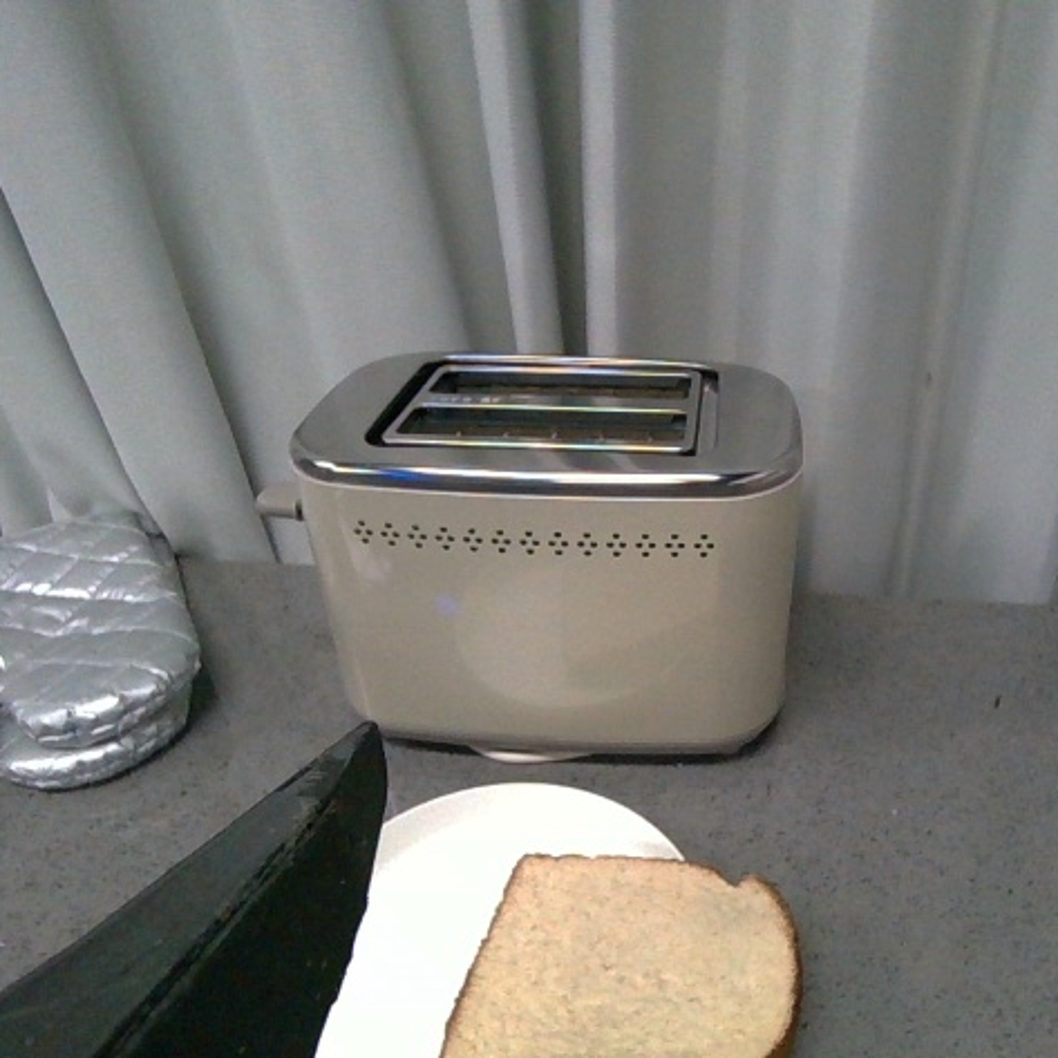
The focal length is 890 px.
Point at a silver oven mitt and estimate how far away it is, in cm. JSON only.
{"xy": [70, 631], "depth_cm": 54.8}
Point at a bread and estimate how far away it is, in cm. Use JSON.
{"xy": [618, 962], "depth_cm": 36.4}
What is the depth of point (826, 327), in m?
0.562
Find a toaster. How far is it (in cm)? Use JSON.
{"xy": [553, 537], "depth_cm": 41.0}
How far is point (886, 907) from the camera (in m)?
0.414
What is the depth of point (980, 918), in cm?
40.8
